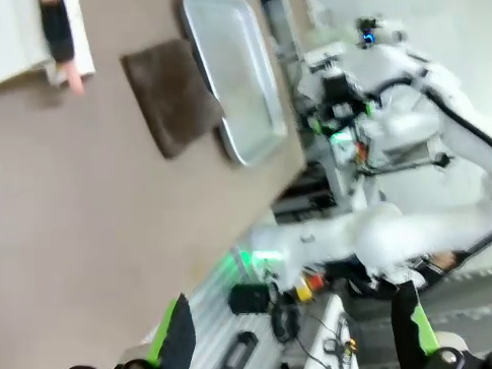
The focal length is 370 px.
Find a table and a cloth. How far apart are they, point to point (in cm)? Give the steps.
Table: pixel (39, 217), depth ≈ 32.6 cm
Cloth: pixel (174, 106), depth ≈ 54.1 cm
Offset across the image ≈ 17.8 cm
Depth offset = 54.1 - 32.6 = 21.5 cm
Distance = √(offset across the image² + depth offset²) = √(17.8² + 21.5²) = 27.9 cm
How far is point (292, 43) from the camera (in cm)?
187.3
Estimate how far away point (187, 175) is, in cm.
56.6
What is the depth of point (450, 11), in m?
2.83
